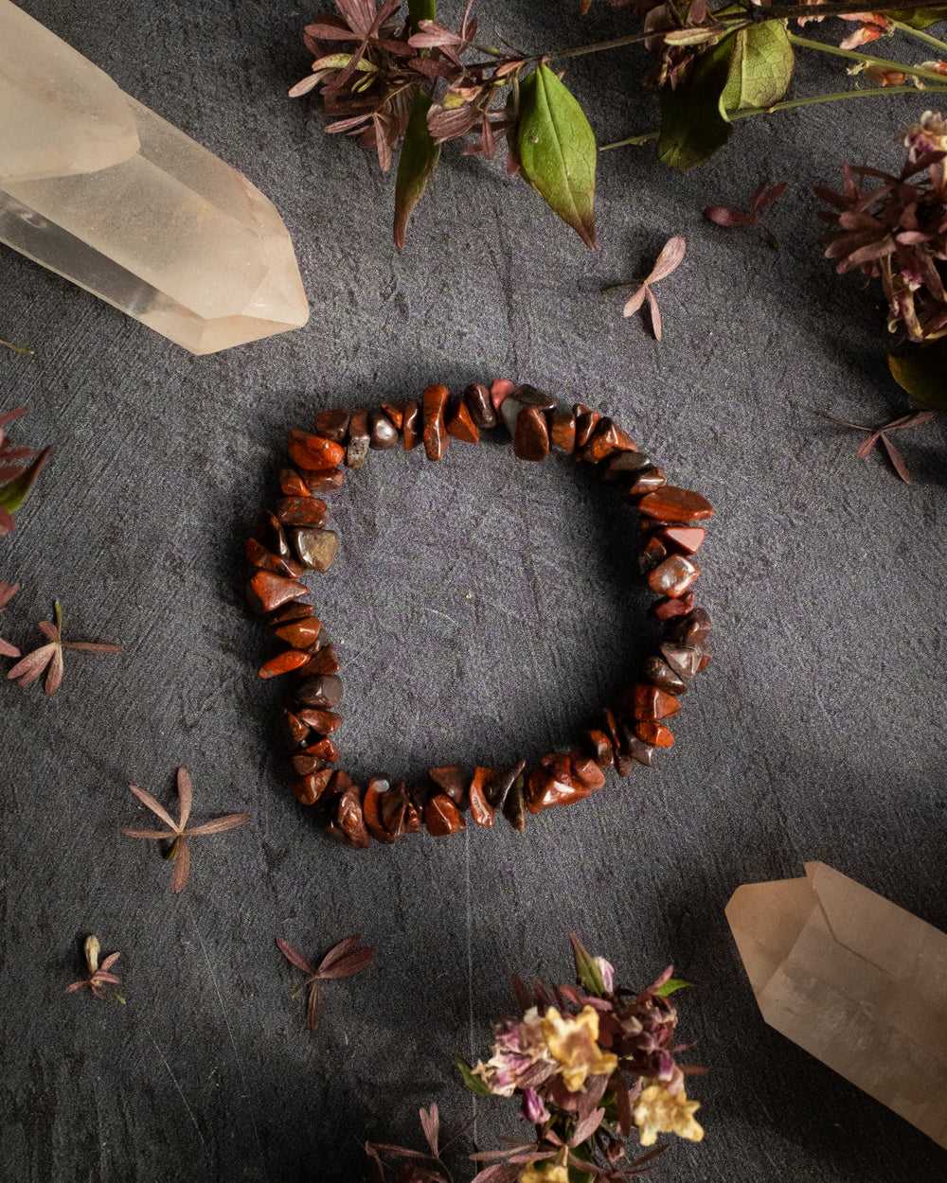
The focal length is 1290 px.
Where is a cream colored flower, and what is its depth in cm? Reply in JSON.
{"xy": [577, 1046], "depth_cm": 16.6}
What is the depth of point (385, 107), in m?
0.20
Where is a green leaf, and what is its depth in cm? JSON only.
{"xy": [558, 150], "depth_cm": 19.9}
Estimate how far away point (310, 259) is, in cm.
21.2
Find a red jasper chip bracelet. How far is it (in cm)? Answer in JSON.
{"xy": [321, 662], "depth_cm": 20.3}
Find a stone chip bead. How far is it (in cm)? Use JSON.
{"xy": [675, 505], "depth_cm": 20.7}
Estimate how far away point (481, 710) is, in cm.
21.1
